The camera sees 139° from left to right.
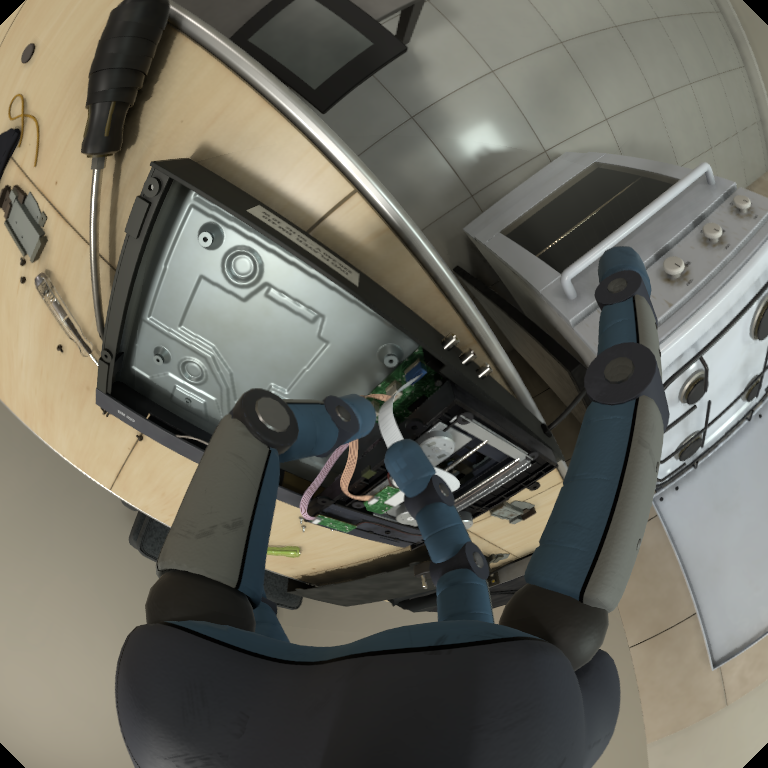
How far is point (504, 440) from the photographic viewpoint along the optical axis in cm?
20.0

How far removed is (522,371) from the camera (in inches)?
47.14

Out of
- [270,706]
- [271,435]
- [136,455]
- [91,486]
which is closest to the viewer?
[270,706]

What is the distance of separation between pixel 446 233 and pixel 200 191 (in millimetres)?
1025

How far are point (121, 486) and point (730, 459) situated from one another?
1250mm

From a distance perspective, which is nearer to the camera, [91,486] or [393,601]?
[393,601]

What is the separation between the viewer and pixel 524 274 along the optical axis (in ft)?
1.854

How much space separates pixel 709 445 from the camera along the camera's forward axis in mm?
470

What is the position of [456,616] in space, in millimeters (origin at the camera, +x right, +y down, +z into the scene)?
(24, 76, 83)

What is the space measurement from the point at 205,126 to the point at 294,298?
124mm

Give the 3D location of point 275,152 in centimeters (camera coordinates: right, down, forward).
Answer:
(-5.9, -12.6, 13.3)

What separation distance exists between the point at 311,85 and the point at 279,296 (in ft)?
1.700

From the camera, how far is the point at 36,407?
0.241 m

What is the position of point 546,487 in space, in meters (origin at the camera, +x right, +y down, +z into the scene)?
(0.212, 0.135, 0.361)

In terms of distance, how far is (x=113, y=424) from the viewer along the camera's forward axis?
261 millimetres

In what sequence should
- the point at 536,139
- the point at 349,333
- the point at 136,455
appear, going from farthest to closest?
1. the point at 536,139
2. the point at 136,455
3. the point at 349,333

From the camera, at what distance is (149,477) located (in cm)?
32.4

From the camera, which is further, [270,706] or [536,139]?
[536,139]

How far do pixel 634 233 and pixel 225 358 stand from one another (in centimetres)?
63.4

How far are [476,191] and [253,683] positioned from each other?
1151 millimetres

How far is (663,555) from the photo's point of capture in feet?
1.589

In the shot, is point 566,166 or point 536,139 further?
point 536,139

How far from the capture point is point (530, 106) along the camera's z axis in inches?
26.75
